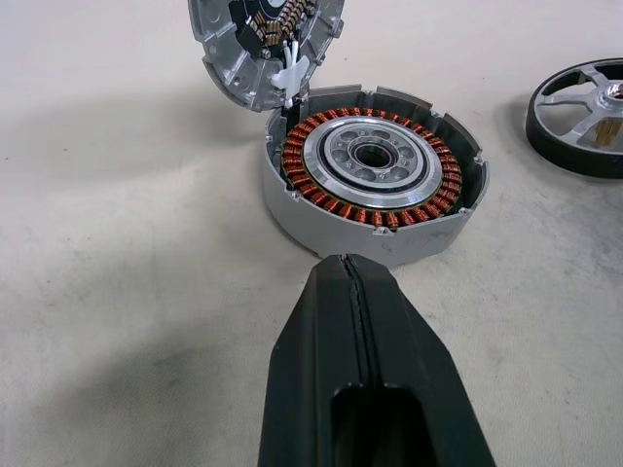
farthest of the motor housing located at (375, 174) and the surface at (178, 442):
the motor housing located at (375, 174)
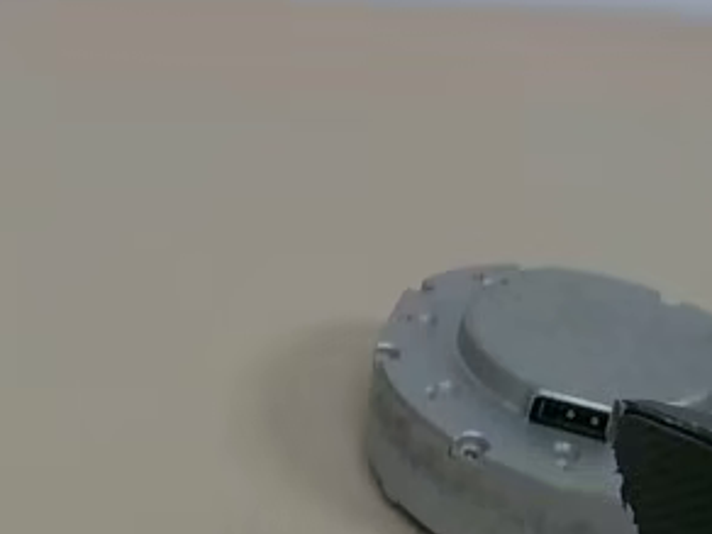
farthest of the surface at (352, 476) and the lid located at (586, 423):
the surface at (352, 476)
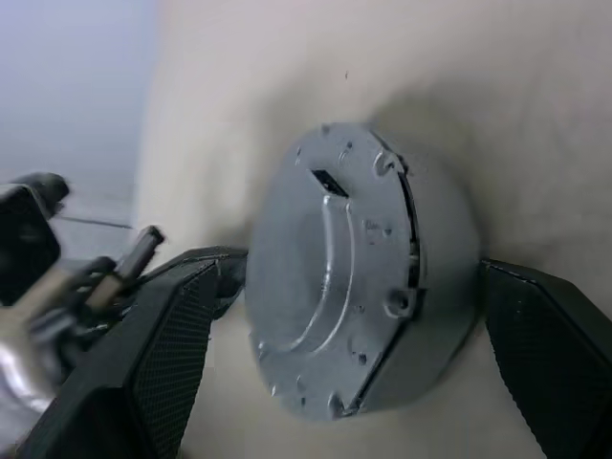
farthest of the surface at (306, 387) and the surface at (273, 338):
the surface at (273, 338)
